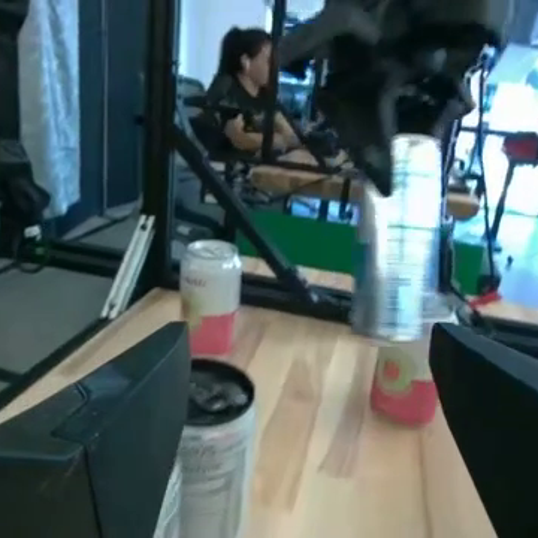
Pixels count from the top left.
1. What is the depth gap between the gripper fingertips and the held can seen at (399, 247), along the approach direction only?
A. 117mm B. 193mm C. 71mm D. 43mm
B
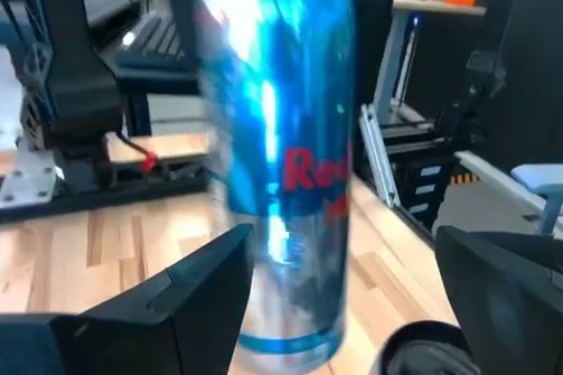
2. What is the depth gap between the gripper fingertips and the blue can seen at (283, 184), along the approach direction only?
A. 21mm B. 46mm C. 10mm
C
